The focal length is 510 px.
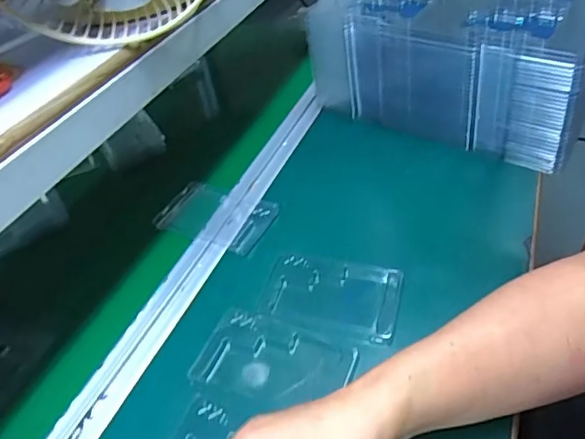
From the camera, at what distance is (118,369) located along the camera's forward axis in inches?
18.88

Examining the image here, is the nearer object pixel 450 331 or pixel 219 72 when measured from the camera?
pixel 450 331

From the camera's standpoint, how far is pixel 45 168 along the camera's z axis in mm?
374

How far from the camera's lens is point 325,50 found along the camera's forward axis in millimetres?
674

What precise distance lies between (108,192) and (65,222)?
0.060 meters

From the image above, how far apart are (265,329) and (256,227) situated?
12.3cm

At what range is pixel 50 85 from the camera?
40.6cm

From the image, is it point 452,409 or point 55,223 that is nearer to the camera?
point 452,409

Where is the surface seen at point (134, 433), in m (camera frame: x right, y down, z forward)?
(-0.122, 0.162, 0.433)

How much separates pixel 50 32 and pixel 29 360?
297mm

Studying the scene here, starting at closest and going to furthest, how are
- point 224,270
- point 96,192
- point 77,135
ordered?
point 77,135 < point 224,270 < point 96,192

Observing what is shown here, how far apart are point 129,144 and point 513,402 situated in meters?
0.550

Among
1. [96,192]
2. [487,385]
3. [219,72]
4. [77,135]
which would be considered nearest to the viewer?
[487,385]

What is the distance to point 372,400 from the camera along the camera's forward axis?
314 mm

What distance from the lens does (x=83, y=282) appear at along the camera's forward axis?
2.193 feet

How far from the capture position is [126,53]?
415 mm

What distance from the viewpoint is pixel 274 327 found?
472 mm

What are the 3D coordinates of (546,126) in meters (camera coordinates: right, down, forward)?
(0.279, -0.102, 0.528)

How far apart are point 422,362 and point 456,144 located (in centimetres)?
34.8

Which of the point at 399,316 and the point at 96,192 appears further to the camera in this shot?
the point at 96,192

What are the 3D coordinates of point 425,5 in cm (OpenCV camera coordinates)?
(16.6, -26.7, 58.8)

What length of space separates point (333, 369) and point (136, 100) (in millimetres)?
284

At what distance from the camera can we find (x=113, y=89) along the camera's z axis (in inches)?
16.23
